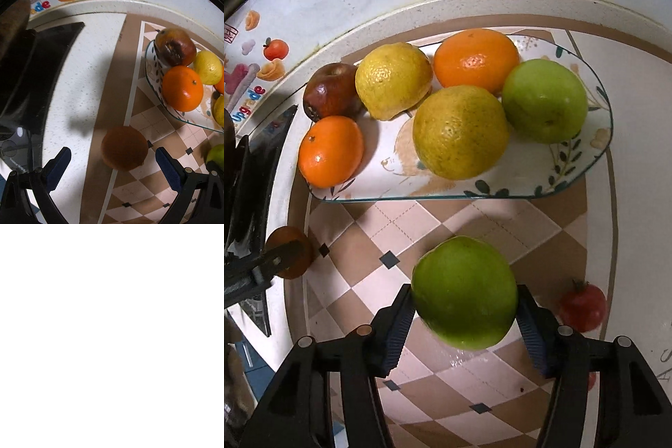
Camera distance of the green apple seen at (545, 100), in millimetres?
86 mm
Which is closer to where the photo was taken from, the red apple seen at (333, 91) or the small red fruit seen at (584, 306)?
The small red fruit
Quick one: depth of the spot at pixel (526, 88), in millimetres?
89 mm
